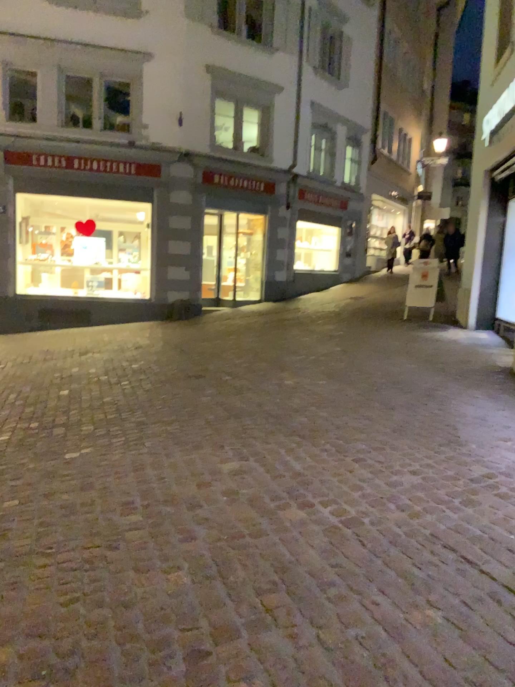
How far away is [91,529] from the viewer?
2.82m

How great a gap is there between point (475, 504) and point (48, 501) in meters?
2.27

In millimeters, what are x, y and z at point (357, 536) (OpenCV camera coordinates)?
(447, 894, 2533)

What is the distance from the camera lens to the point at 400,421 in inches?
167

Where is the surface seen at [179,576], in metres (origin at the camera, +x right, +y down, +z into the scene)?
(-0.31, 0.98, 2.32)

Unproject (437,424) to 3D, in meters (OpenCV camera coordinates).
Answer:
(1.31, 0.64, 4.13)

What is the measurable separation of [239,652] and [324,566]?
0.58 m

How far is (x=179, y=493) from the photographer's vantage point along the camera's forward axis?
3146 millimetres

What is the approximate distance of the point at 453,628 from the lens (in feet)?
6.20

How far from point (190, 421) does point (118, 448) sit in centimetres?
69

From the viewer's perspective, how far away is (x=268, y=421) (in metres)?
4.39

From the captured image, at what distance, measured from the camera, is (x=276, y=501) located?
296cm

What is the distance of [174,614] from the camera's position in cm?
207

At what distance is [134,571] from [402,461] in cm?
174

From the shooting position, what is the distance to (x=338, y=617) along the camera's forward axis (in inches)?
78.0

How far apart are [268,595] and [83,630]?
673 mm

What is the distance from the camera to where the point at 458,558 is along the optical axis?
90.9 inches
